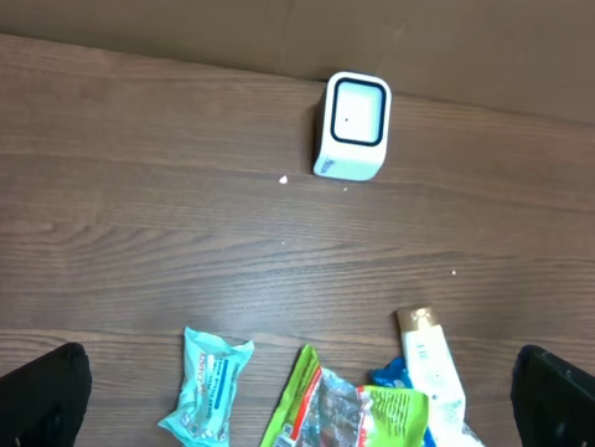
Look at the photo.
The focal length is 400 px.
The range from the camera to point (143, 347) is 45.6 centimetres.
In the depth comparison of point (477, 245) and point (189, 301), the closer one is point (189, 301).
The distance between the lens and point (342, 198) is 57.0 centimetres.
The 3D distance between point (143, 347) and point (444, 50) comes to 55.0 centimetres.
